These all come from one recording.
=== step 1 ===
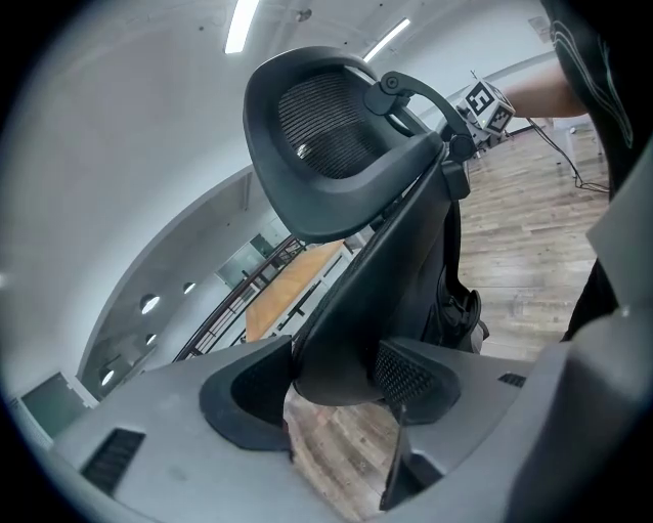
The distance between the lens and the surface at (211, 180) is 1.64 m.
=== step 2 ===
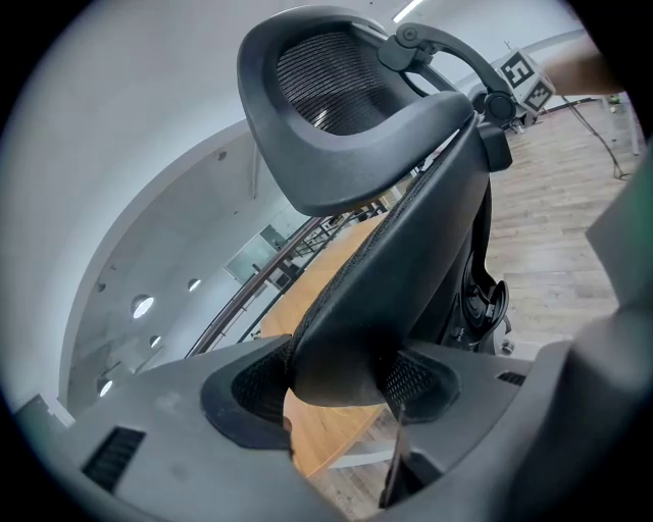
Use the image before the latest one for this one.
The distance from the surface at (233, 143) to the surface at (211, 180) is 0.77 m.
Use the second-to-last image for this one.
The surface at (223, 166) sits 1.73 m from the camera.
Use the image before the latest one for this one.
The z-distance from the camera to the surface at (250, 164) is 1.88 m.
